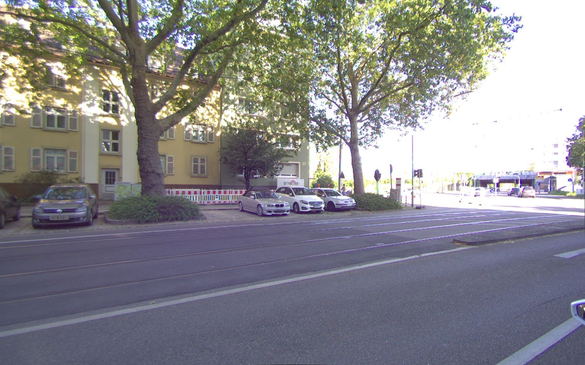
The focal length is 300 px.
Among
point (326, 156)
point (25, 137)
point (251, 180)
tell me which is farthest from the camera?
point (326, 156)

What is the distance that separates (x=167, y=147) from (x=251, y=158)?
24.1ft

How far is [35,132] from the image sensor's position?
20.9 m

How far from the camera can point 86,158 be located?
2233 centimetres

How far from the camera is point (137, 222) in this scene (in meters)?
12.2

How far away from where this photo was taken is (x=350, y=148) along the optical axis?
22774 millimetres

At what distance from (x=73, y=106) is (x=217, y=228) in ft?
64.3

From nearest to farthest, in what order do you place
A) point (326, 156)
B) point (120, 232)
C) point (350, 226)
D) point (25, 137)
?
point (120, 232)
point (350, 226)
point (25, 137)
point (326, 156)

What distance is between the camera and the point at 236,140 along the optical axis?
79.7ft

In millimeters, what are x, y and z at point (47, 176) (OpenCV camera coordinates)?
(-17449, -562, 21192)

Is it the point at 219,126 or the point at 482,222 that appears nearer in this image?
the point at 482,222

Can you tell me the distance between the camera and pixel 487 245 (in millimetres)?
7392

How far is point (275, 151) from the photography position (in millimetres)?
26512

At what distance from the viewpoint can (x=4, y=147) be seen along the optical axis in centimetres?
1999

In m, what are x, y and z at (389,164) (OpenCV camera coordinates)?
(6.92, -1.46, 21.92)

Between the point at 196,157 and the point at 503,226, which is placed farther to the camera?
the point at 196,157

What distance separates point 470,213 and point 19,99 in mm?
29196

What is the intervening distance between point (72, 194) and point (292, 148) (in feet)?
61.7

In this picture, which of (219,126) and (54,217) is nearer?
(54,217)

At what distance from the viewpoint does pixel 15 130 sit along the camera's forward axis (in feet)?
66.7

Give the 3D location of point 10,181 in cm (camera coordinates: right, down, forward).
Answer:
(-1910, -19, 2015)

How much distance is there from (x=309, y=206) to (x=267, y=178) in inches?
529

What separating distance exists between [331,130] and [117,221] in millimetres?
14438
